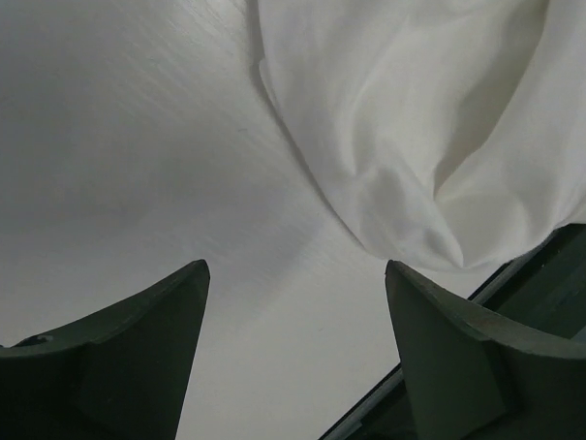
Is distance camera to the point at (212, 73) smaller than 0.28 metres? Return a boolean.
true
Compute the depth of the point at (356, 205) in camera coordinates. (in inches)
Roughly 7.8 inches.
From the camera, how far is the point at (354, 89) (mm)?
I'd estimate 165 millimetres.
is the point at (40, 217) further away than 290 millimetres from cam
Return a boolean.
false
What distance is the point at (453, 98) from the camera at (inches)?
Around 7.3 inches.
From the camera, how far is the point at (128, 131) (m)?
That's 0.145 metres.
